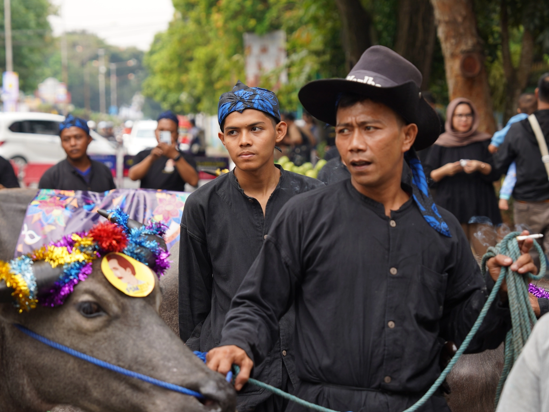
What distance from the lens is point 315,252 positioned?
2568 millimetres

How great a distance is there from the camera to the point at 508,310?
8.20 ft

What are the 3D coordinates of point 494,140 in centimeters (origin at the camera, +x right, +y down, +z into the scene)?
(222, -67, 773)

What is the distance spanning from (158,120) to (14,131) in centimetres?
1566

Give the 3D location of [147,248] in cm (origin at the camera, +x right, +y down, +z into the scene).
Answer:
(-45, 15, 261)

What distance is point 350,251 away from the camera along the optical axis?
8.35 feet

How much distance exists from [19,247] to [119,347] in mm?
2601

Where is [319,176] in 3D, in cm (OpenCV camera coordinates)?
(33, -22, 549)

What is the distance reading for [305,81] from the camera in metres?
17.6

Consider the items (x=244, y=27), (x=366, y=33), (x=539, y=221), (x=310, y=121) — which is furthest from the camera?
(x=244, y=27)

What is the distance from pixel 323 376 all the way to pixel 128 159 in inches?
416

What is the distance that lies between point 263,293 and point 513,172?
17.3 feet

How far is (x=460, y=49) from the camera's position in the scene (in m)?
9.29

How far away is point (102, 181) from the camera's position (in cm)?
666

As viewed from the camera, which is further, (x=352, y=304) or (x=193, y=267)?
(x=193, y=267)

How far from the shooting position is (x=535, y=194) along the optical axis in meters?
7.15

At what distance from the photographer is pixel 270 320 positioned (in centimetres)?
253

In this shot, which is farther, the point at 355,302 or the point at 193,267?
the point at 193,267

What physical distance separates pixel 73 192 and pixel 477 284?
348 centimetres

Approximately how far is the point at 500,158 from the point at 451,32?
9.07ft

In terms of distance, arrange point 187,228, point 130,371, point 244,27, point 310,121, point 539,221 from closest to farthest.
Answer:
1. point 130,371
2. point 187,228
3. point 539,221
4. point 310,121
5. point 244,27

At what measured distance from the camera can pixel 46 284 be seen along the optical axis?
2.37 meters

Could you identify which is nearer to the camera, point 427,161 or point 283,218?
point 283,218
